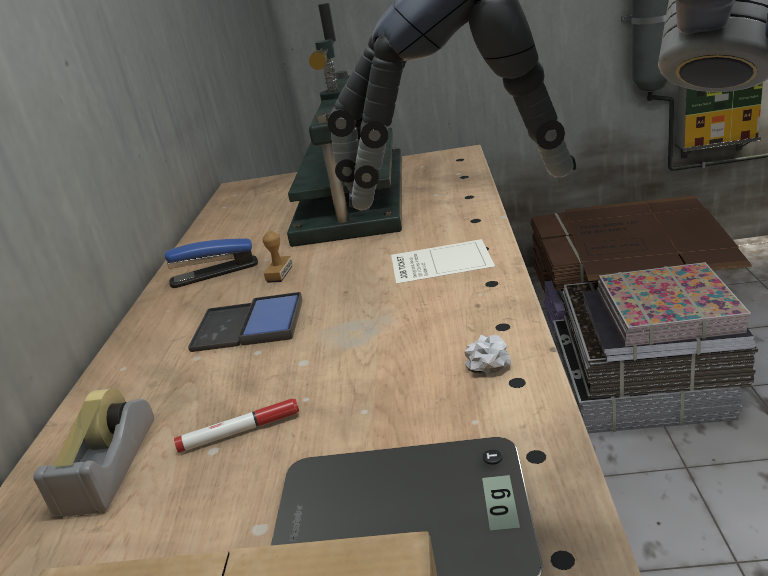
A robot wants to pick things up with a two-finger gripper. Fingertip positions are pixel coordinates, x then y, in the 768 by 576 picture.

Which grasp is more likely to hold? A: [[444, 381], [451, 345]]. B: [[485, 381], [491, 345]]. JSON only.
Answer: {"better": "B", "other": "misses"}

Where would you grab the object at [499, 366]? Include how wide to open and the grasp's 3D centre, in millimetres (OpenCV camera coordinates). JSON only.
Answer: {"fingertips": [[460, 357], [515, 368]], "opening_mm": 69, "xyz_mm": [118, 85, 780]}

